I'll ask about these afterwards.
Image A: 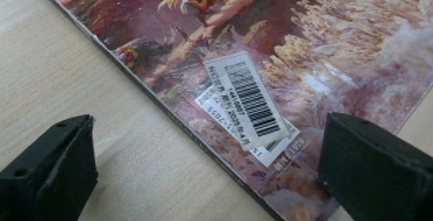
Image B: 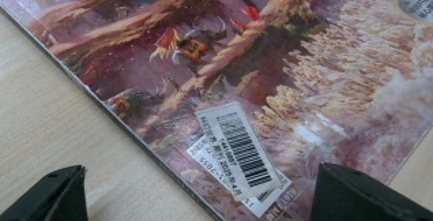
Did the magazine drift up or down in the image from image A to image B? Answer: Down.
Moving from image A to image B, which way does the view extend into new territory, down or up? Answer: Up.
